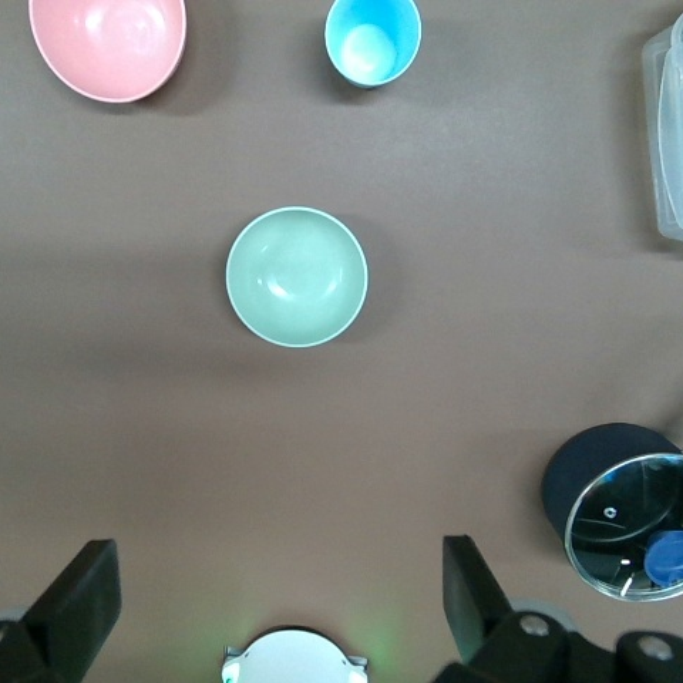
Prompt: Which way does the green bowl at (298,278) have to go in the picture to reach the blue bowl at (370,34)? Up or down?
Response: up

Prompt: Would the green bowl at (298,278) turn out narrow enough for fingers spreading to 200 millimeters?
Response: yes

